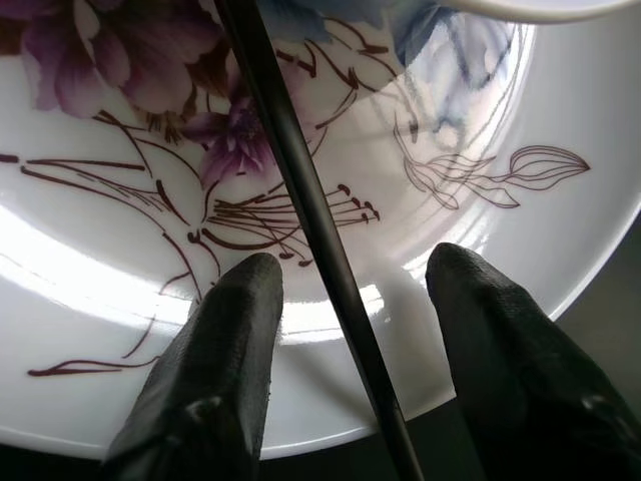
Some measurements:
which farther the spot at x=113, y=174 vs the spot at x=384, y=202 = The spot at x=384, y=202.
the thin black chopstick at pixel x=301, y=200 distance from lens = 9.0 cm.
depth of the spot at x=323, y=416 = 10.0 cm.
